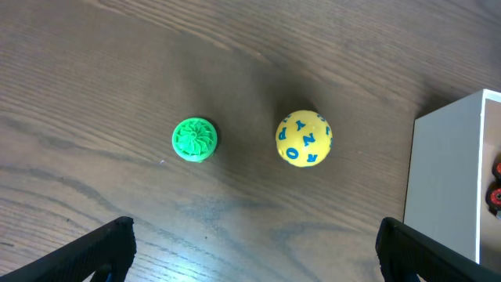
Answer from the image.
Query: Is the green ridged toy farther from the gripper's fingertips than 100 mm, taking the shortest straight path?
[A] Yes
[B] No
Result: A
Query: Would you say the yellow ball sits to the left of the claw?
[A] Yes
[B] No
Result: B
